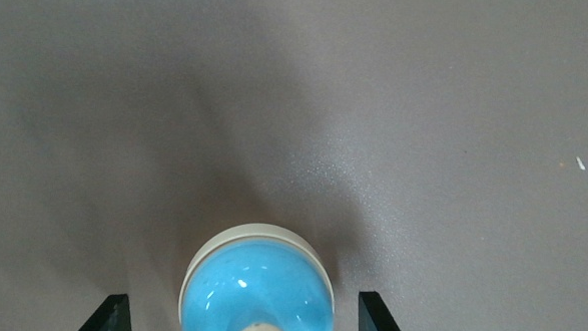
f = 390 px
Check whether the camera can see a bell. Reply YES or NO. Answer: YES
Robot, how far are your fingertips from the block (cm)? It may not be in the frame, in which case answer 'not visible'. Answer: not visible
